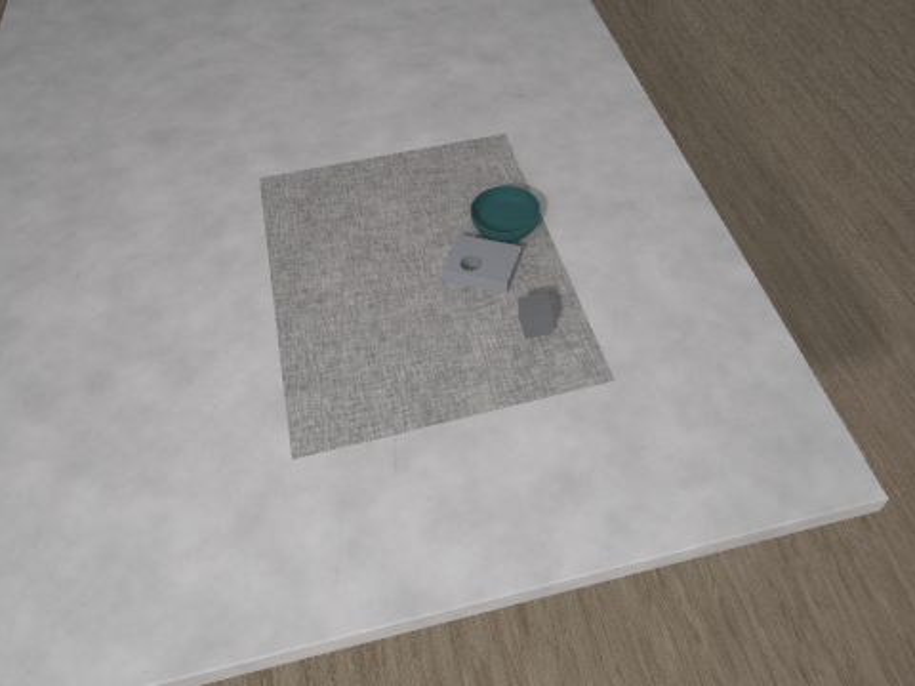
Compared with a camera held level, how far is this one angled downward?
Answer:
51°.
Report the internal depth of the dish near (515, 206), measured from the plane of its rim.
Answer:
2.0cm.
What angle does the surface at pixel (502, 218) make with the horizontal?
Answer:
0°.
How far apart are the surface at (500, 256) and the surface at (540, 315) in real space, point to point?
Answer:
11.7cm.
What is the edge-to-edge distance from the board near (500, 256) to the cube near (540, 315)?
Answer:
3.8cm.
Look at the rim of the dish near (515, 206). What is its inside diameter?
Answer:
8.4cm.
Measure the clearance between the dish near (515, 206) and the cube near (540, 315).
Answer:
11.0cm.
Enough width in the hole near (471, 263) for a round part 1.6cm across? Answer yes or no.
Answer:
Yes.
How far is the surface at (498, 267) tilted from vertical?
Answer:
90°.
